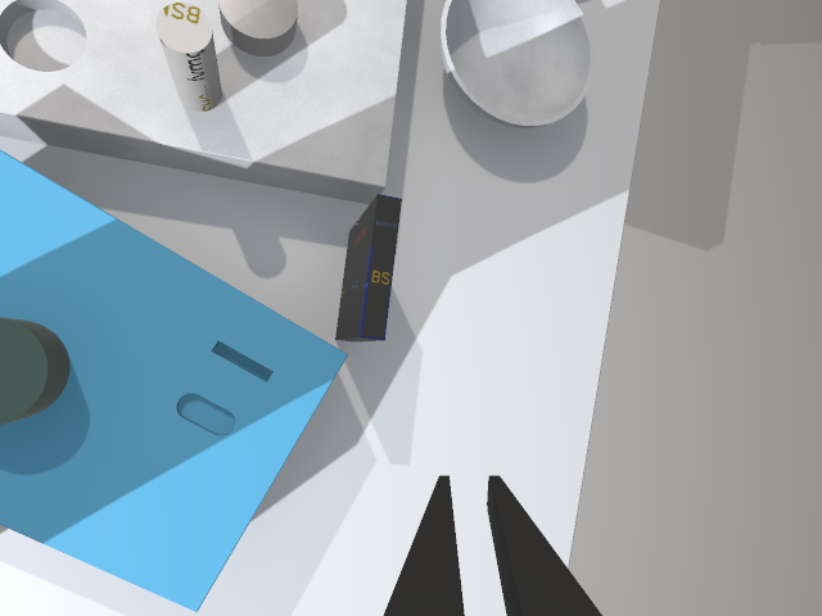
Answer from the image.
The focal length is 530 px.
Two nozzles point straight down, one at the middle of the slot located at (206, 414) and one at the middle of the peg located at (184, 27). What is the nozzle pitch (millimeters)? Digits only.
152
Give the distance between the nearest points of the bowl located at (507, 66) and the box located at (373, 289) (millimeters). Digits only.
93
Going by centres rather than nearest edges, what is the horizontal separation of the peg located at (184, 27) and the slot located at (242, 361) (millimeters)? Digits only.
132
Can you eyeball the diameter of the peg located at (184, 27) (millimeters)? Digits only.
20
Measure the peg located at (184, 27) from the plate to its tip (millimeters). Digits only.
53
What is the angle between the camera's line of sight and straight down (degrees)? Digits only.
16
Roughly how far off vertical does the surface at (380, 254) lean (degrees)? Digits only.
90
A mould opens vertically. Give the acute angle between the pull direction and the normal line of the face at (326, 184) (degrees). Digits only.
90
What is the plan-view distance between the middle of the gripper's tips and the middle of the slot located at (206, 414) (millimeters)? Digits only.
67
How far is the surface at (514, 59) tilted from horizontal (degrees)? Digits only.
0
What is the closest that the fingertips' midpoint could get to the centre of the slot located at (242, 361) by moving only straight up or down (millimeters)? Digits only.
59
